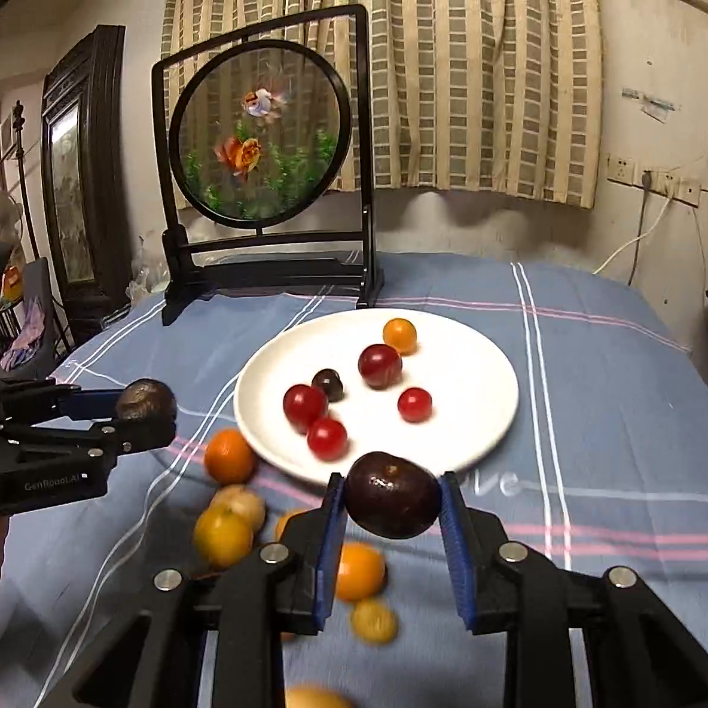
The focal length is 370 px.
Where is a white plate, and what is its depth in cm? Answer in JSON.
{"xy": [467, 376], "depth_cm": 35.7}
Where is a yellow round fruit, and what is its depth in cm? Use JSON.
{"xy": [222, 536], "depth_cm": 18.5}
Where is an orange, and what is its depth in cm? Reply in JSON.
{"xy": [362, 570], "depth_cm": 18.9}
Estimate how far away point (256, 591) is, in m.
0.062
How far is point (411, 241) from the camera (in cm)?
110.9
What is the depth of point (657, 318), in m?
0.484
